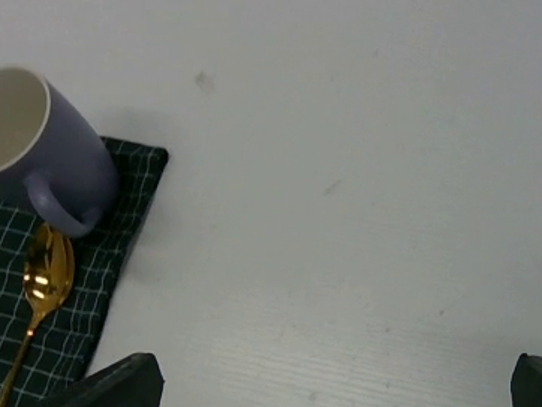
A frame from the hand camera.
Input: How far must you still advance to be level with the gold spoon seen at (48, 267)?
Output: 201 millimetres
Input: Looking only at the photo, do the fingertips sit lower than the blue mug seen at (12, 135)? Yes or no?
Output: Yes
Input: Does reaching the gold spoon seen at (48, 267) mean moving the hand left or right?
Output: Left
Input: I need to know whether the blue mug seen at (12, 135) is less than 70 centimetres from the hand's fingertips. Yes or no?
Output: Yes
